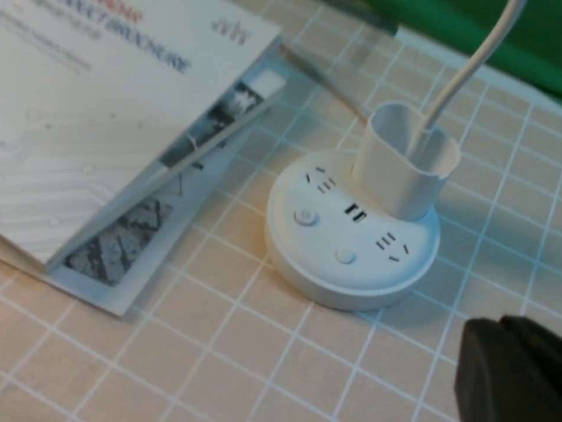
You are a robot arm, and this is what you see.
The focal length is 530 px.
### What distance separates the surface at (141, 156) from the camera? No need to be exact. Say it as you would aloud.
thirty-seven centimetres

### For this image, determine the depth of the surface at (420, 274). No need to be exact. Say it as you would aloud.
thirty-seven centimetres

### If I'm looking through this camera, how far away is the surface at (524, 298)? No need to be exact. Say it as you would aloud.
thirty-nine centimetres

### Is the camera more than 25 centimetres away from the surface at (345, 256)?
yes

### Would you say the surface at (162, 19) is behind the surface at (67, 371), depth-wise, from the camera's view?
yes

